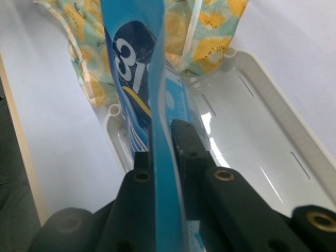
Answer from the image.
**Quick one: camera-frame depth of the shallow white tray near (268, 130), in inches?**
11.8 inches.

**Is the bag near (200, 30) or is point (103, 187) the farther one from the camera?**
Point (103, 187) is the more distant one.

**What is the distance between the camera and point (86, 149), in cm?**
Its depth is about 31.8 centimetres.

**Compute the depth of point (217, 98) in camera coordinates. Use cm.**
Close to 31.7 centimetres.

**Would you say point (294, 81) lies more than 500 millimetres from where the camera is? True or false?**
False

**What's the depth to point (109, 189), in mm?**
Estimated at 299 millimetres.

